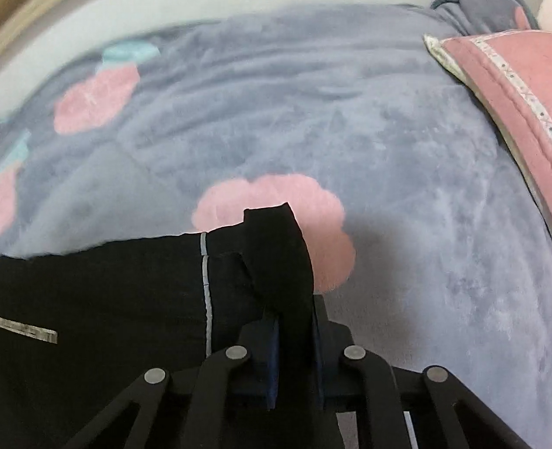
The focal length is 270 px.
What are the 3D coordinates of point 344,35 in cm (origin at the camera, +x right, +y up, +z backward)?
(11.1, 33.2, -37.2)

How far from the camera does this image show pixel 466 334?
17.5 cm

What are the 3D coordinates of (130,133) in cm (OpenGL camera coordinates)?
(-21.4, 13.4, -33.6)

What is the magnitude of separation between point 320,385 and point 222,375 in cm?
2.8

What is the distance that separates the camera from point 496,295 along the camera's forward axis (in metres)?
0.185

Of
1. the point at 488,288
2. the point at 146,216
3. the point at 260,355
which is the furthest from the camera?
the point at 146,216

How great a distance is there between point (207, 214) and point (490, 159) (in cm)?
35.3

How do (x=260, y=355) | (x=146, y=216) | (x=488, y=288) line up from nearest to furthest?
(x=260, y=355) < (x=488, y=288) < (x=146, y=216)

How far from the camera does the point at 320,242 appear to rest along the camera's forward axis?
232mm

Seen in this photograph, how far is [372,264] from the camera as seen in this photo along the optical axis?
0.717 ft

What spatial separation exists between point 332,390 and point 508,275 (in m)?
0.254

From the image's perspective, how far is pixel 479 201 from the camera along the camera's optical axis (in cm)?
23.7

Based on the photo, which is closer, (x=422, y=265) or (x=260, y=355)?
(x=260, y=355)

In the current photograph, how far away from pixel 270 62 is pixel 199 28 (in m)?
0.214

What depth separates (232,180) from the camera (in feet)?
0.910

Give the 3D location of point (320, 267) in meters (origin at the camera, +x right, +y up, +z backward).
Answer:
(0.037, -0.036, -0.219)

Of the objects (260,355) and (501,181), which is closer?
(260,355)

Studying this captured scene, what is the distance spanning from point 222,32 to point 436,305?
0.525 m

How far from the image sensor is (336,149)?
11.12 inches

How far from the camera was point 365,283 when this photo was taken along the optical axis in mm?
211

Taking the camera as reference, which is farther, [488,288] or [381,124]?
[381,124]

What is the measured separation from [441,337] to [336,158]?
20.6 centimetres

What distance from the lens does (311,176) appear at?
0.269 meters
